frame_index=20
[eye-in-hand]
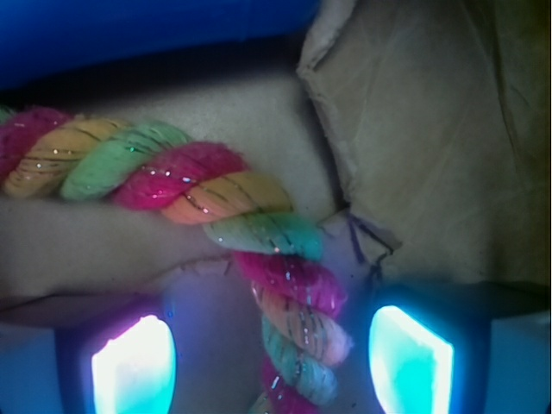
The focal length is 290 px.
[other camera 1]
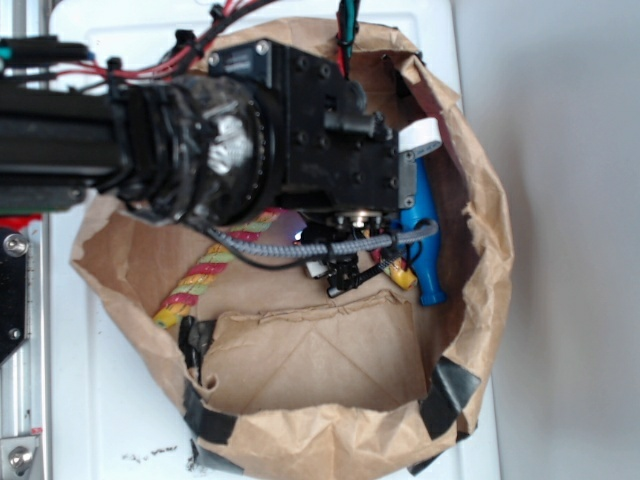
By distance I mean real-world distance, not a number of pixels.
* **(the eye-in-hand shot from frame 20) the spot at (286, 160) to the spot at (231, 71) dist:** 1.2 in.
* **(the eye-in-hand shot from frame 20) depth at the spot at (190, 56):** 3.2 in.
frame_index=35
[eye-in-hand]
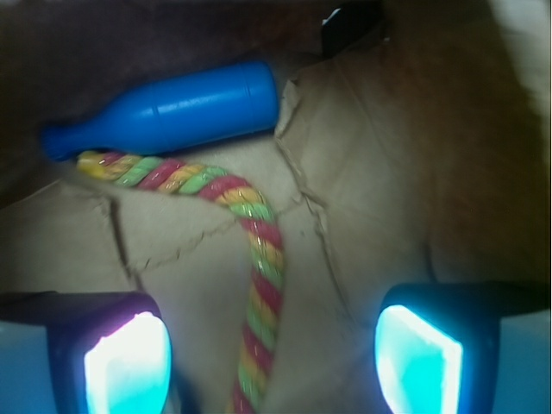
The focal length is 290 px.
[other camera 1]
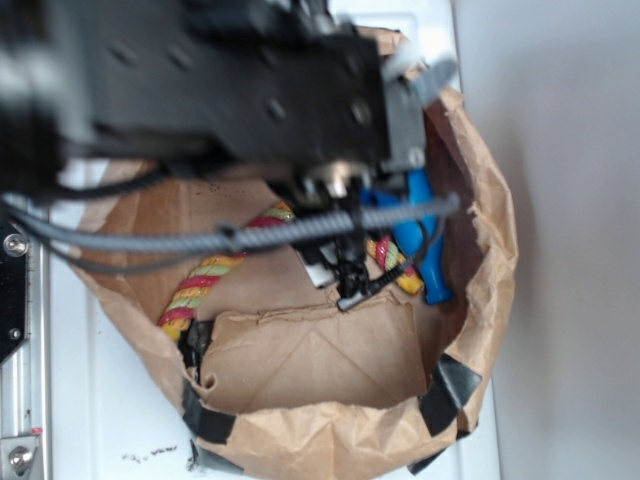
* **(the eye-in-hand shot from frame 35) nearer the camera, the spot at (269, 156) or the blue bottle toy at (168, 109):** The blue bottle toy at (168, 109).
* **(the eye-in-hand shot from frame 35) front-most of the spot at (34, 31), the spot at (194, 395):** The spot at (34, 31).
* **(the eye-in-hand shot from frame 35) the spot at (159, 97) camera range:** 5.1 in.
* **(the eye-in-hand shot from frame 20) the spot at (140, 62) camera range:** 3.1 in.
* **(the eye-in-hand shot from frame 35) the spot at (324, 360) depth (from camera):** 6.1 in.
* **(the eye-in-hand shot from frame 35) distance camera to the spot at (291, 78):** 6.1 in.
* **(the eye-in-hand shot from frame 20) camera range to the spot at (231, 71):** 3.2 in.
